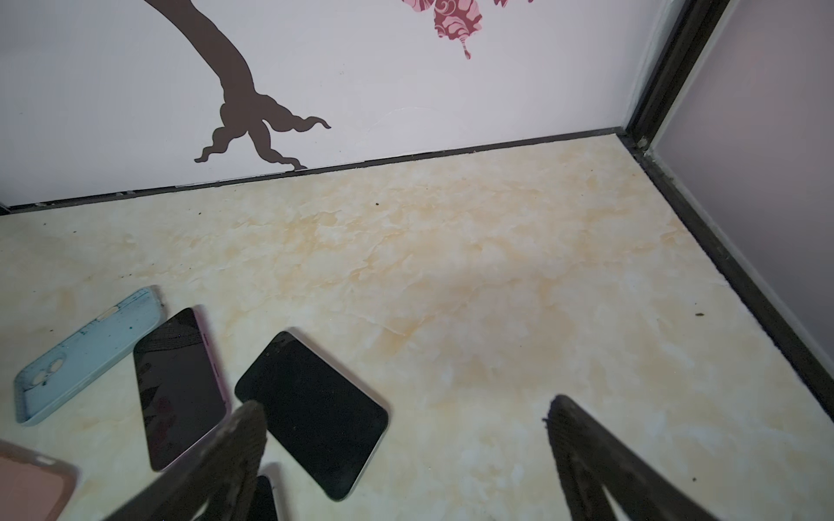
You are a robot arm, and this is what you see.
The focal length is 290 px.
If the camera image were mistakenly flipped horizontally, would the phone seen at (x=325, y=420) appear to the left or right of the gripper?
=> Right.
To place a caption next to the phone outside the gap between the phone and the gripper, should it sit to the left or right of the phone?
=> Left.
